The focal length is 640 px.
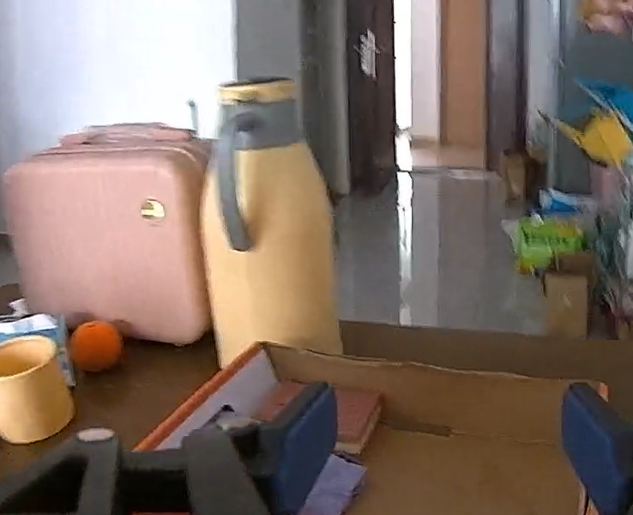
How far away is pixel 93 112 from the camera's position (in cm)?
328.5

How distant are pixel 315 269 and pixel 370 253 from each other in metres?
2.826

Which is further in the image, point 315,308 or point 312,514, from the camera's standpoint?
point 315,308

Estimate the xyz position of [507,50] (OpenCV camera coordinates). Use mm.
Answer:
(1395, -1567, 4474)

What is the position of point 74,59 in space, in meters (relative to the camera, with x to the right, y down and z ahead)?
(-1.376, -1.052, 3.235)

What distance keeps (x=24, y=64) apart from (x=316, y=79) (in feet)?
6.085

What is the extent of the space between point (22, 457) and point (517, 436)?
483 millimetres

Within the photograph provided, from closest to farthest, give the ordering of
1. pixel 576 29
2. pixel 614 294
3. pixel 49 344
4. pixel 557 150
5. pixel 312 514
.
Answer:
1. pixel 312 514
2. pixel 49 344
3. pixel 614 294
4. pixel 576 29
5. pixel 557 150

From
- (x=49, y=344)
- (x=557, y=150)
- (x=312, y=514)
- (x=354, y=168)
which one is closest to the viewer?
(x=312, y=514)

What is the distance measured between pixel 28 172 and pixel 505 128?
4385mm

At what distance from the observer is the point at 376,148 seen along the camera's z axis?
186.16 inches

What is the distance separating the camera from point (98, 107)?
3265 mm

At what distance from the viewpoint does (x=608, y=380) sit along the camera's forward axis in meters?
0.622

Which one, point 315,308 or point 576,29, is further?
point 576,29

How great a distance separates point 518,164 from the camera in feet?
13.092

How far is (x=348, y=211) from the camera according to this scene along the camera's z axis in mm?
4269

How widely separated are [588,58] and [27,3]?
3104mm

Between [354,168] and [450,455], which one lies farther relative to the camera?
[354,168]

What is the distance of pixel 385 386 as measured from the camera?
58.5 centimetres

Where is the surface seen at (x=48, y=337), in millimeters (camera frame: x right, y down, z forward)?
(-318, 93, 699)

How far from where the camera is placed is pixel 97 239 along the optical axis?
75.6cm

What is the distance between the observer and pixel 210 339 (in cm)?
80.3

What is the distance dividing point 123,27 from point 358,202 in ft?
6.775
